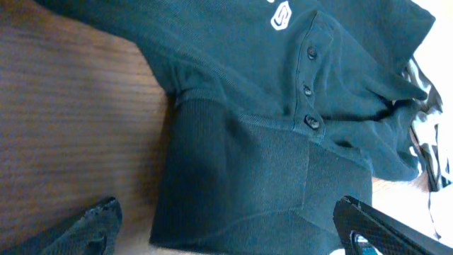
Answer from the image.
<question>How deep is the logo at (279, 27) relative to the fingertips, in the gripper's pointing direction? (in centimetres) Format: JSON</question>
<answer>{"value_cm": 13.4}</answer>
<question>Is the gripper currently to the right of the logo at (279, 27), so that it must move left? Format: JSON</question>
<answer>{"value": false}</answer>
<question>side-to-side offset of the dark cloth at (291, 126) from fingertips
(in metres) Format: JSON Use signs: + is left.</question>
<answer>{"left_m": -0.045}</answer>
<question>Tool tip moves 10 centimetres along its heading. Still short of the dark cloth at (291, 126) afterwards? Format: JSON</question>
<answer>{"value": false}</answer>
